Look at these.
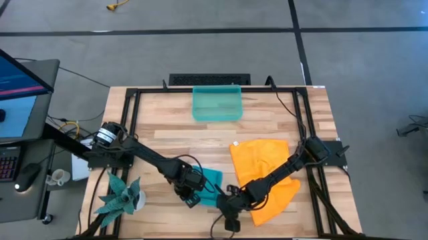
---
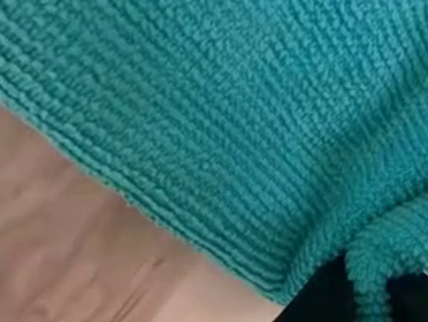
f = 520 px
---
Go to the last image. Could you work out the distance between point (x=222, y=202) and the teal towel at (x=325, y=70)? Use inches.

1.2 inches

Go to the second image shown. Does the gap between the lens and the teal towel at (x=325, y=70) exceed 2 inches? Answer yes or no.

yes

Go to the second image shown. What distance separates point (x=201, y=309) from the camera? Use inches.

4.4 inches

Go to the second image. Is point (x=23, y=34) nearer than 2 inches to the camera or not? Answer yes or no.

no

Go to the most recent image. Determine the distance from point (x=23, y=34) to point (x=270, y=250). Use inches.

2.2 inches

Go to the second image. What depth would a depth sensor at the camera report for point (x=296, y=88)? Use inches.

3.6 inches

